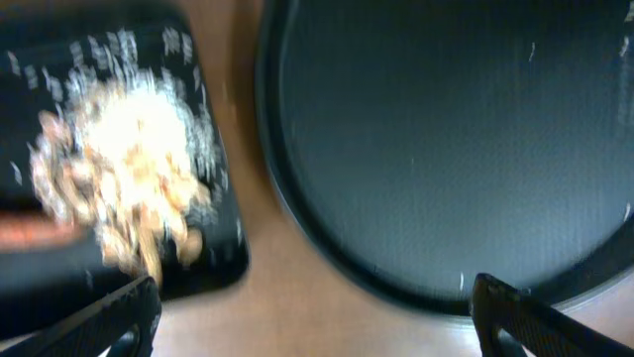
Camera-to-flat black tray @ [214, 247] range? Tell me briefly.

23.9 cm.

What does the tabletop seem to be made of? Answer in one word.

Wood

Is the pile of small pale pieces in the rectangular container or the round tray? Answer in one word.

Rectangular

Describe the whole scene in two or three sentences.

A large round black tray with a raised rim sits empty on a brown surface. To its left is a black rectangular tray or container holding a pile of small pale tan and whitish pieces, with a blurry orange-red object at its left edge. Dark gripper fingers show at the bottom corners, and the picture is quite blurry.

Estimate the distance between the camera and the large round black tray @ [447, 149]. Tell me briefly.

Roughly 24.2 cm.

